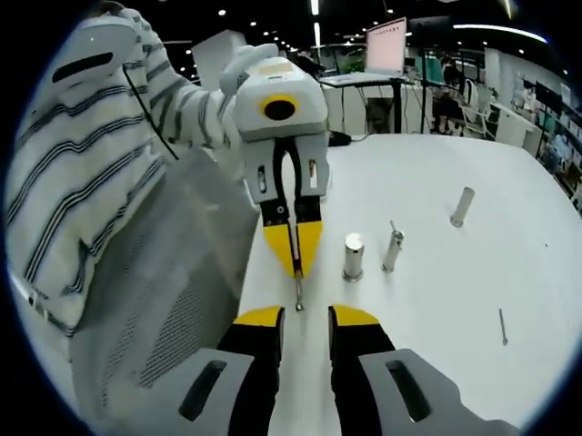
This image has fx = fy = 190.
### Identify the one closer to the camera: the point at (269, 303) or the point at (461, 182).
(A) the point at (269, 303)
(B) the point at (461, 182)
(A)

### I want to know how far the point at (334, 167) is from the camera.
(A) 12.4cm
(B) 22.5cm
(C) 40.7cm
(C)

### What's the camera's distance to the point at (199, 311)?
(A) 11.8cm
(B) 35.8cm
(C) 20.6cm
(C)

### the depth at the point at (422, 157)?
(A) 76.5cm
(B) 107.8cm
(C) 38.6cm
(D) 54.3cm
(C)

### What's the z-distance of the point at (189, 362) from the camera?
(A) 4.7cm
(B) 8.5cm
(A)

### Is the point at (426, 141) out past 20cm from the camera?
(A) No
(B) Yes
(B)

